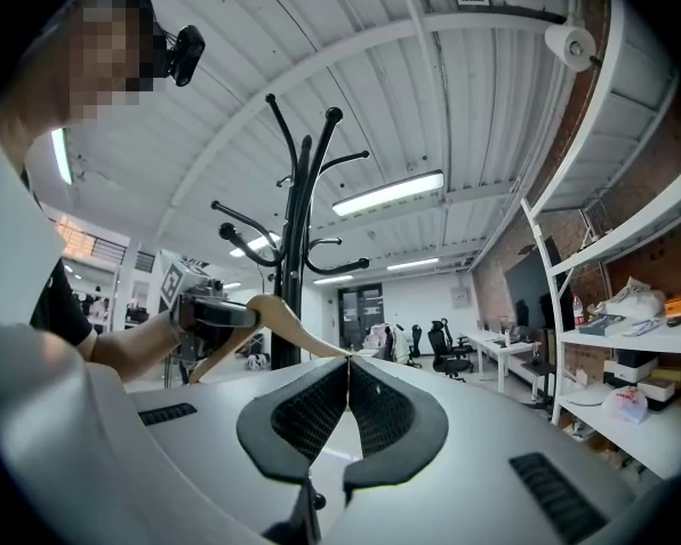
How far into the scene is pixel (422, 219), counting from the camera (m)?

Pixel (422, 219) sits about 2.76 m away.

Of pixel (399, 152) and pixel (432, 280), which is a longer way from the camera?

Pixel (432, 280) sits farther back.

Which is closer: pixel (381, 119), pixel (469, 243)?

It's pixel (381, 119).

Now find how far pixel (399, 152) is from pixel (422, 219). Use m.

Just about 1.50 m.

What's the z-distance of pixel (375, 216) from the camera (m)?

The depth is 2.54 m.

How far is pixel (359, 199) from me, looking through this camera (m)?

1.74 m, roughly.

